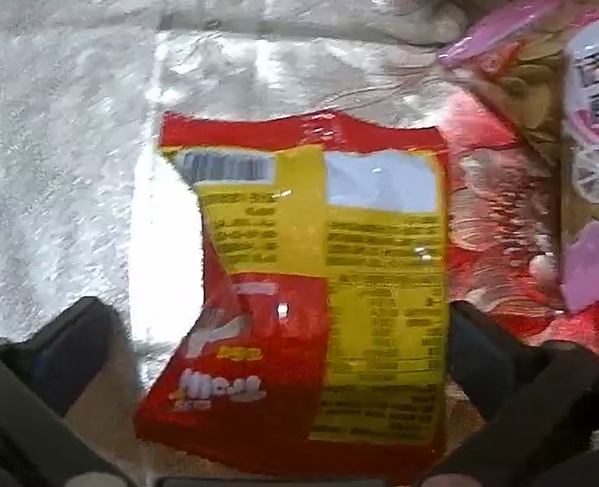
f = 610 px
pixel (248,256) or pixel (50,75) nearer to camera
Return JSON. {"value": "pixel (248,256)"}
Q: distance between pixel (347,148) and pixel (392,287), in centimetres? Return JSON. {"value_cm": 3.5}
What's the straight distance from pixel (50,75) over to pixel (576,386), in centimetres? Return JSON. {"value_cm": 16.4}
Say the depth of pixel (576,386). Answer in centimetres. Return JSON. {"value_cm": 8.7}
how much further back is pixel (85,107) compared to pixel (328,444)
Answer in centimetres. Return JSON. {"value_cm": 3.2}
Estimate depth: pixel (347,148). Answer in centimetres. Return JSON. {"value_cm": 14.5}
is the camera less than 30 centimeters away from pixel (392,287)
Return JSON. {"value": true}
